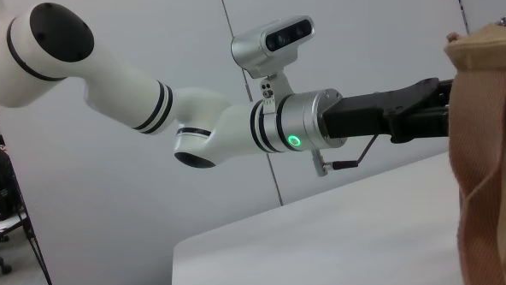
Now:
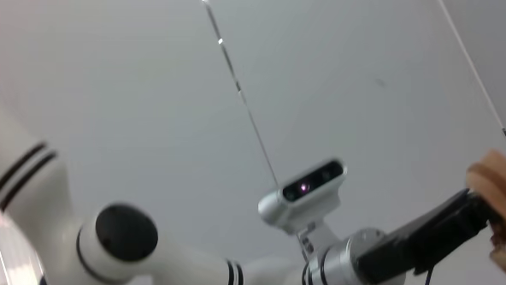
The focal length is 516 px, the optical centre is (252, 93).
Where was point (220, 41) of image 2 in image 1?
out of view
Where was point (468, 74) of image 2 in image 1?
out of view
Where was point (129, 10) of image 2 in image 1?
out of view
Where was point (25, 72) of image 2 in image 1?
out of view
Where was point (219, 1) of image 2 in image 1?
out of view
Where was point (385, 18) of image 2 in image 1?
out of view
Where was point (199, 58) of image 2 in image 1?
out of view
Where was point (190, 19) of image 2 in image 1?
out of view
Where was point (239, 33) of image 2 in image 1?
out of view
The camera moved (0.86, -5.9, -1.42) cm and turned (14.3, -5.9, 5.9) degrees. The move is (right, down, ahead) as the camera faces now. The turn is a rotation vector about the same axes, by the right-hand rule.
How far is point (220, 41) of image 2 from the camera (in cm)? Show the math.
In image 1: out of view, so can't triangulate
Depth ≈ 97.0 cm
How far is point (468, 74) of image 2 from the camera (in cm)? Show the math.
In image 1: out of view, so can't triangulate
Depth ≈ 95.6 cm
